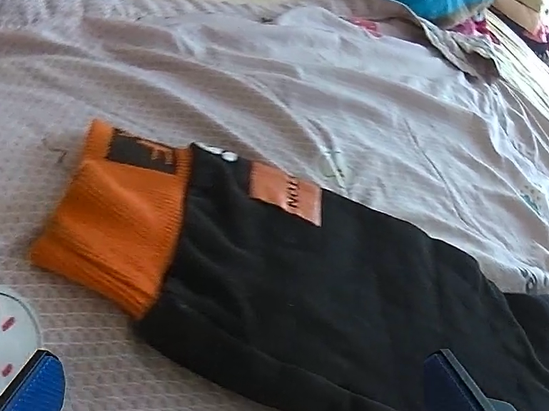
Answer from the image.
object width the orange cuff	47 millimeters
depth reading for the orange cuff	159 millimeters
